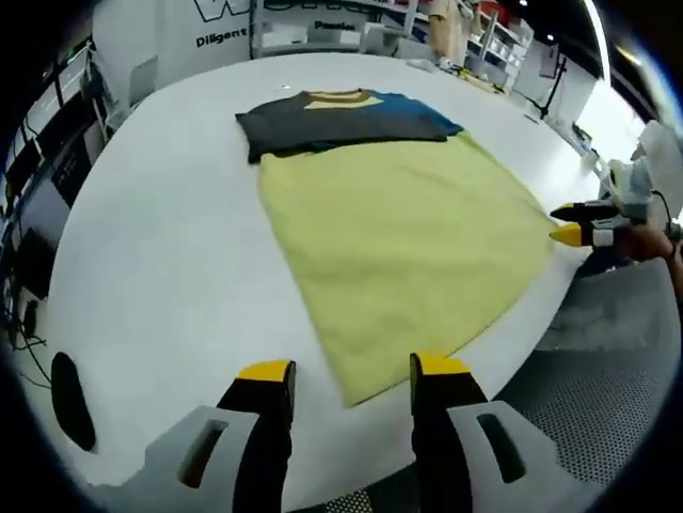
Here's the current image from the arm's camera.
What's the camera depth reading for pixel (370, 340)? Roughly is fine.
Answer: 5 inches
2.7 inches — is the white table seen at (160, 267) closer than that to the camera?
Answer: nope
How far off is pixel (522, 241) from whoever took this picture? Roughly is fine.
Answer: 8 inches
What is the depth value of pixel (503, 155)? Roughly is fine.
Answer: 13 inches
